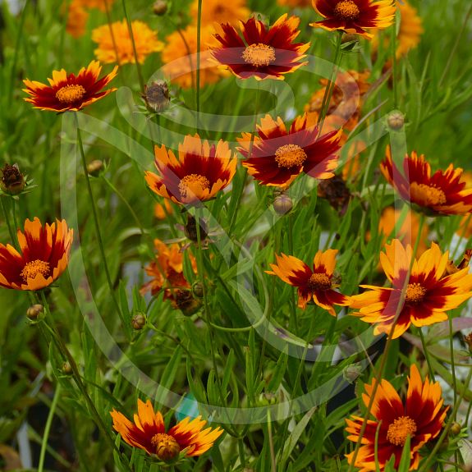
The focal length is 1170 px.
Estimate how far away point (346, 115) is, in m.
0.655
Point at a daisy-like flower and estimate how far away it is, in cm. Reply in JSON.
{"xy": [162, 438], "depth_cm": 47.0}
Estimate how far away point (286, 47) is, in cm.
52.3
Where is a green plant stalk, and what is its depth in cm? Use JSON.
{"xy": [95, 217], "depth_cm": 52.8}
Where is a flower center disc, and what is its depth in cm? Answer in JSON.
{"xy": [429, 194], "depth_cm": 45.3}
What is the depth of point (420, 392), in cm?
48.4
